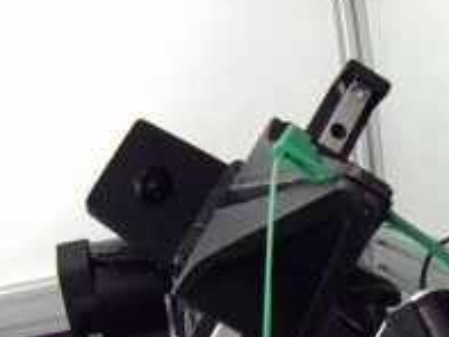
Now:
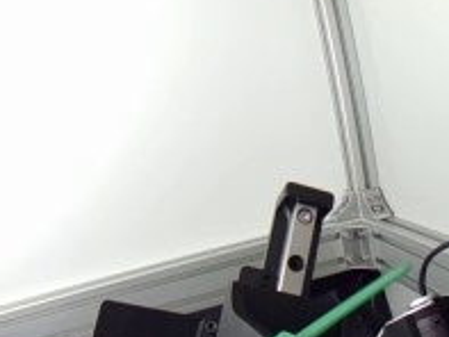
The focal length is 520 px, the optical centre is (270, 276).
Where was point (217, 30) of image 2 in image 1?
[238, 30]
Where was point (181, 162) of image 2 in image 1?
hidden
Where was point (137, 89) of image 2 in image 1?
[155, 82]
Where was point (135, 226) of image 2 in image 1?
hidden
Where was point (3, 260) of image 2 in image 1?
[8, 241]
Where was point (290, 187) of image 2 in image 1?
moved
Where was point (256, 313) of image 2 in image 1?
moved
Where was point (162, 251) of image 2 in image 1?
hidden
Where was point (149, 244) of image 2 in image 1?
hidden
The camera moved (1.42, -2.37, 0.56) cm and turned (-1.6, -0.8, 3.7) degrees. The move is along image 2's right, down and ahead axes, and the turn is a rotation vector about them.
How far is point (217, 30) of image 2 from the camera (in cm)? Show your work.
Same point in image 1: (238, 30)
Lens distortion: too large to triangulate
Depth by eye ≈ 70.3 cm
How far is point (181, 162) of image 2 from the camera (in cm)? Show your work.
Same point in image 1: hidden, so can't triangulate
Depth by eye ≈ 74.4 cm
